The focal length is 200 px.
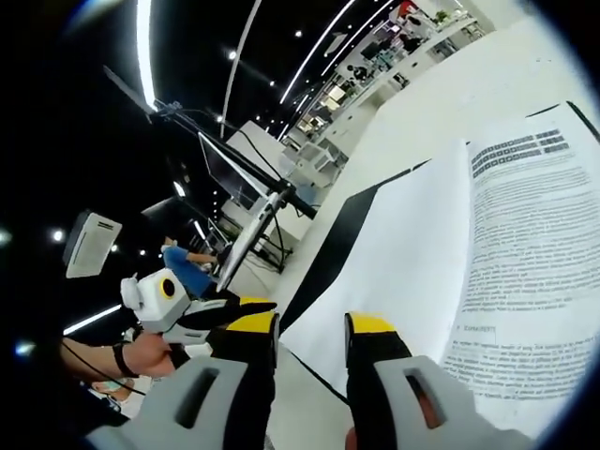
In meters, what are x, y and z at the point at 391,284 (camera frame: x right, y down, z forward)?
(0.082, 0.054, 0.178)

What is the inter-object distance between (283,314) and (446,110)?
513 millimetres

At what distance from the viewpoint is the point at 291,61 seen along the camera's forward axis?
3.50m

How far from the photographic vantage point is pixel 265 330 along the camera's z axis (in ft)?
0.25

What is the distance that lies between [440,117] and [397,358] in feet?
1.35

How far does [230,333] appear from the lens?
0.07 metres

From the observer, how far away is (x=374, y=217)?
0.953 ft

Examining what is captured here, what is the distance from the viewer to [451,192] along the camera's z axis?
0.552ft

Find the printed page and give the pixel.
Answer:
(534, 245)

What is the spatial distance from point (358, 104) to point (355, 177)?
7.526 feet

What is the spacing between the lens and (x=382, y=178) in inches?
13.90

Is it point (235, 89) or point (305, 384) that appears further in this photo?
point (235, 89)

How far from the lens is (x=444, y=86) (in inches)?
12.72

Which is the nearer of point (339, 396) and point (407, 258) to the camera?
point (339, 396)

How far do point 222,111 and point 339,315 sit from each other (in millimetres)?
4230

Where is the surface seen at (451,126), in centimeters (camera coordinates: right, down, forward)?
(24.0, -17.3, 23.2)

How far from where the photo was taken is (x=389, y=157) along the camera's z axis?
381mm

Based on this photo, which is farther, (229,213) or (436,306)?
(229,213)
